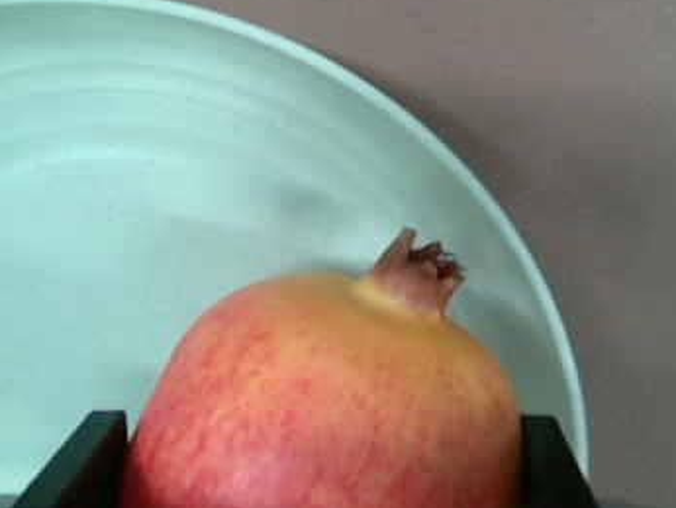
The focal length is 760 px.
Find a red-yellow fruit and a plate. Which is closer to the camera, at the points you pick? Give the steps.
Red-yellow fruit: pixel (324, 461), depth ≈ 12.4 cm
Plate: pixel (6, 187), depth ≈ 17.4 cm
Compare the depths: 12.4 < 17.4
Closer to the camera: red-yellow fruit
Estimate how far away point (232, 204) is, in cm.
17.6
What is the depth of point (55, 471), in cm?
12.7
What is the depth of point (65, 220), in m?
0.176
